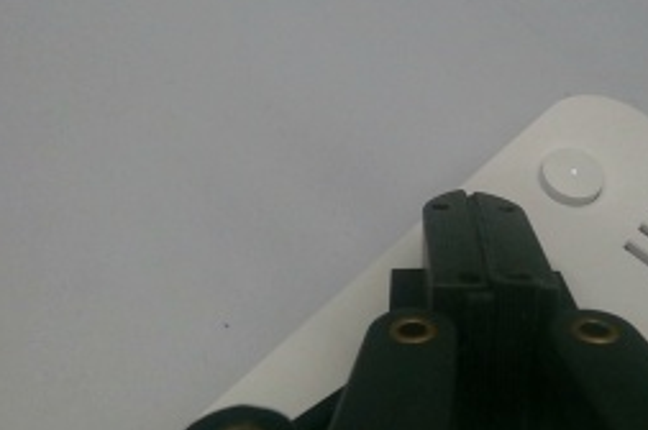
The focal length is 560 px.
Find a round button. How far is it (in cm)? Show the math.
Pixel: (572, 172)
Edge pixels: (541, 176), (603, 176)
Size in the image = 603 - 541 = 62 px
Real size ≈ 1.5 cm
Distance = focal length × real size / size in the image = 560 × 1.5 / 62 = 13.5 cm
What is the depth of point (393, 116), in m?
0.181
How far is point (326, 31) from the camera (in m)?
0.201
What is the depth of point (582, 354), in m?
0.066
